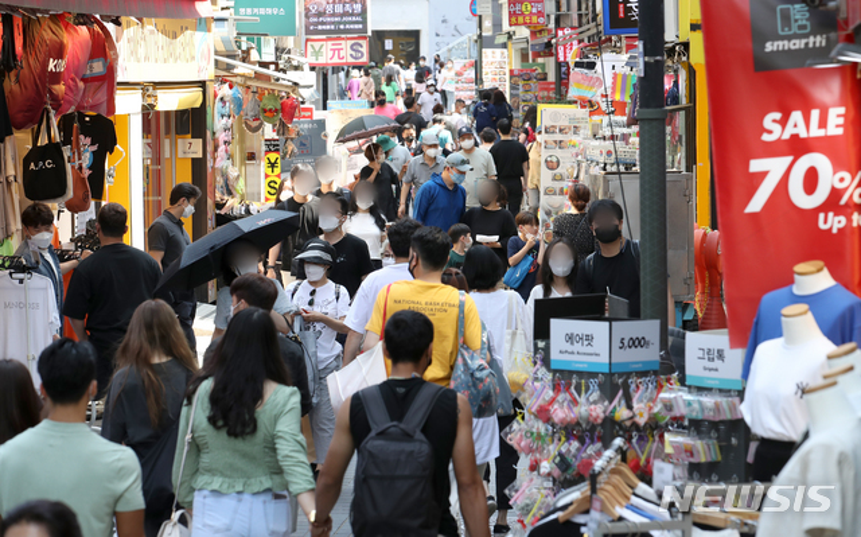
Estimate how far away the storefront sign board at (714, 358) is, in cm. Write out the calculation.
Edges: (715, 329), (715, 388)
Physical span ~ 28.7 cm
Span in pixels = 388 - 329 = 59 px
Focal length ~ 2080 px
Distance from the camera = focal length * physical span / span in pixels = 2080 * 28.7 / 59 = 1011.8 cm
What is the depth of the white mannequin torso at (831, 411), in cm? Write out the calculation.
Edges: (808, 426), (860, 415)
Physical span ~ 17.6 cm
Span in pixels = sqrt((860 - 808)**2 + (426 - 415)**2) = 53 px
Distance from the camera = focal length * physical span / span in pixels = 2080 * 17.6 / 53 = 690.7 cm
